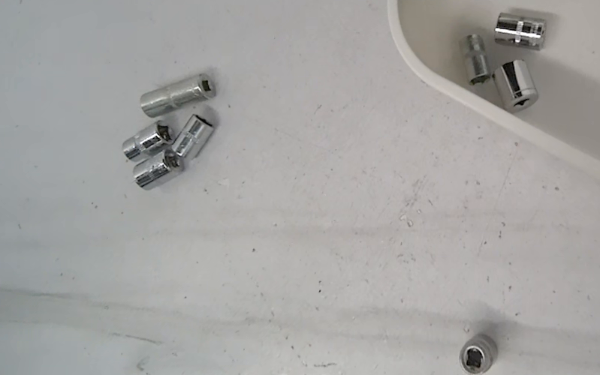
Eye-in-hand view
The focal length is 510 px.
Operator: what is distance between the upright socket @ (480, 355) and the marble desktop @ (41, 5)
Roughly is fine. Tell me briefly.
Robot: Somewhere around 43cm.
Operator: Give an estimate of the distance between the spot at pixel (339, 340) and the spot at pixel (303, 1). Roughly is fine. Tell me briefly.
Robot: That's roughly 20cm.
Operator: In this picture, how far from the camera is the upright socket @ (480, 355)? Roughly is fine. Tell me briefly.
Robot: Roughly 24cm from the viewpoint.
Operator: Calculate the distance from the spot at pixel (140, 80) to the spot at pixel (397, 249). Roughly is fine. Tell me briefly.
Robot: Close to 23cm.
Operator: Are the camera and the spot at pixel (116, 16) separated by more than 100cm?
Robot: No.
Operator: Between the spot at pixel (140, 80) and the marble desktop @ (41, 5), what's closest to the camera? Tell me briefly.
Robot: The spot at pixel (140, 80) is the nearer one.
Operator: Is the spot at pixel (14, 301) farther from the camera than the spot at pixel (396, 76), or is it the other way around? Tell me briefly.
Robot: That's the spot at pixel (14, 301).
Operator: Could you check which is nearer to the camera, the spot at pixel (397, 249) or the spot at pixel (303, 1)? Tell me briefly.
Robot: The spot at pixel (397, 249), I think.
